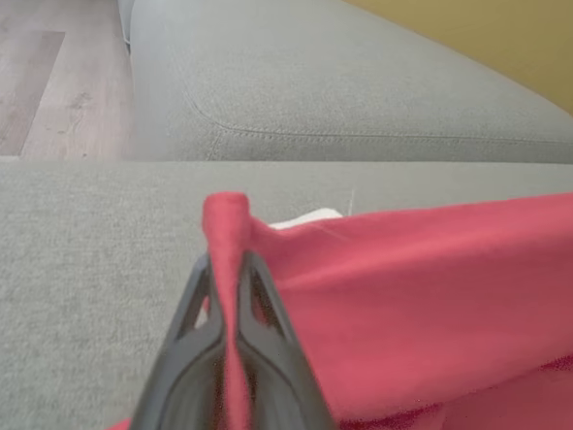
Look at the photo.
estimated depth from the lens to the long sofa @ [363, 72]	24 inches
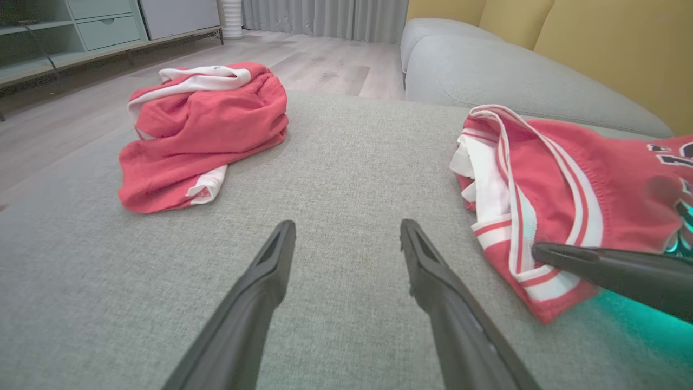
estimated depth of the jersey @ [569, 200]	7 inches
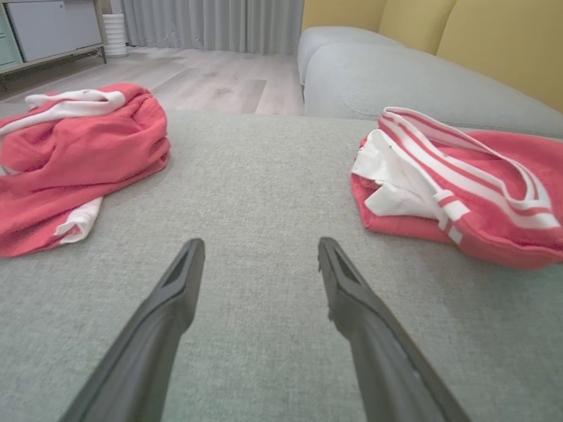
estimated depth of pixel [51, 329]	5 inches
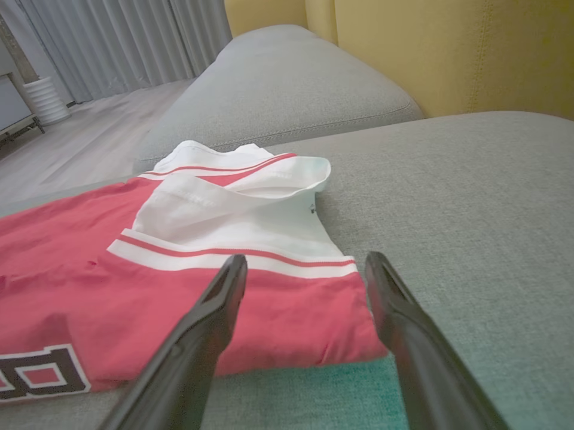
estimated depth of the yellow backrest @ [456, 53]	18 inches
